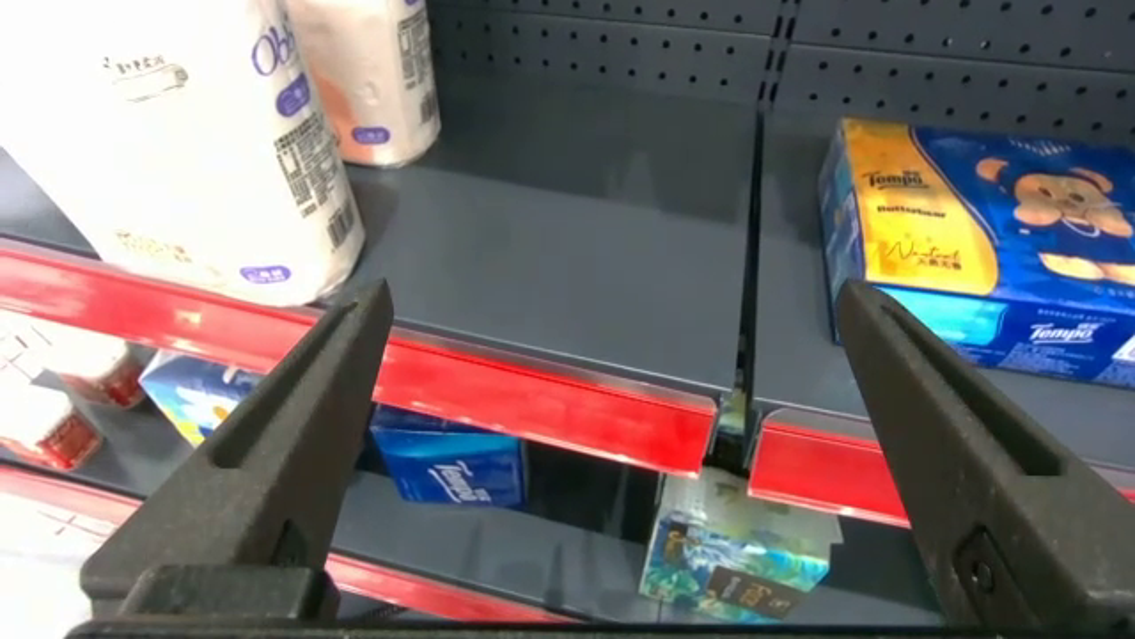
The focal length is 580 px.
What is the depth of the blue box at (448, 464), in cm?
62.3
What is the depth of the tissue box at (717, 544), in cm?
45.9
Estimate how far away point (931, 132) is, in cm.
34.4
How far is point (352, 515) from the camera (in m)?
0.675
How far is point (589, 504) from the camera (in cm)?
68.7
